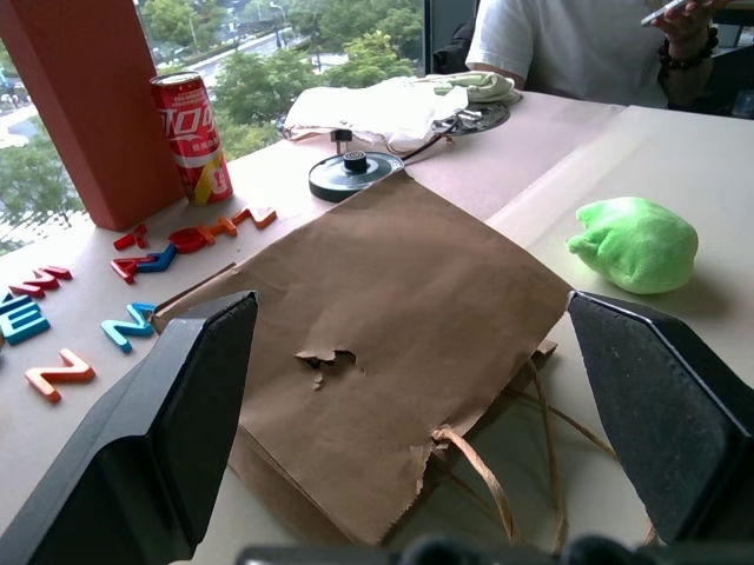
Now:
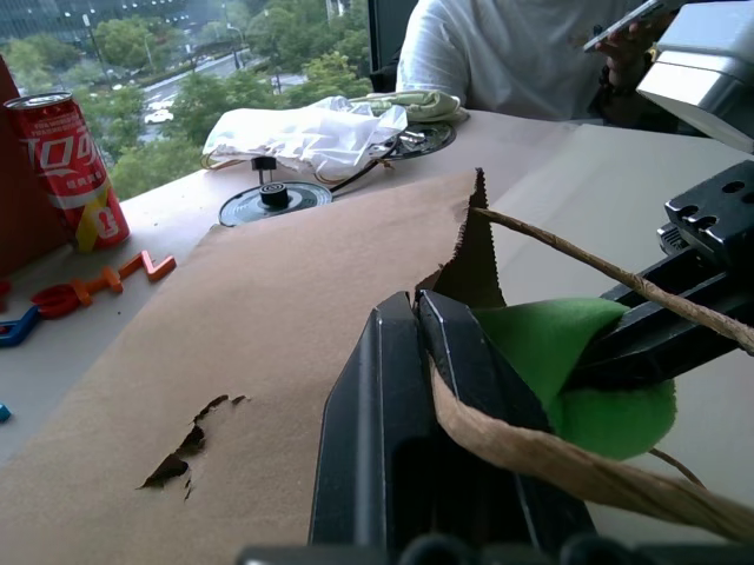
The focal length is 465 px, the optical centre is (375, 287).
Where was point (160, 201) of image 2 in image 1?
[251, 166]
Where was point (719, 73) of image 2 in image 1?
out of view
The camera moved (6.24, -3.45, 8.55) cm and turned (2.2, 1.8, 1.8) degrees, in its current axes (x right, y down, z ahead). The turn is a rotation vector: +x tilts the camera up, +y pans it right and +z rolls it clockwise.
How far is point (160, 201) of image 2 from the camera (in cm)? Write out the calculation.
Match in image 1: (251, 166)
Lens distortion: small
Corrected for the turn = (251, 166) rotated by (-2.2, -1.8, -1.8) degrees = (233, 188)
Disparity in x = 233 − 160 = 73 px
Pixels from centre = 233 − 375 = -142 px
Depth = (focal length × move right − pixels from centre × move ahead) ÷ disparity = (465 × 6.24 − (-142) × 8.55) ÷ 73 = (2901.6 − (-1214.1)) ÷ 73 = 4115.7 ÷ 73 = 56.4 cm
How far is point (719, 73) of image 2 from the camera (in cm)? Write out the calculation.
Match in image 1: out of view, so can't triangulate
Depth by eye ≈ 9.9 cm
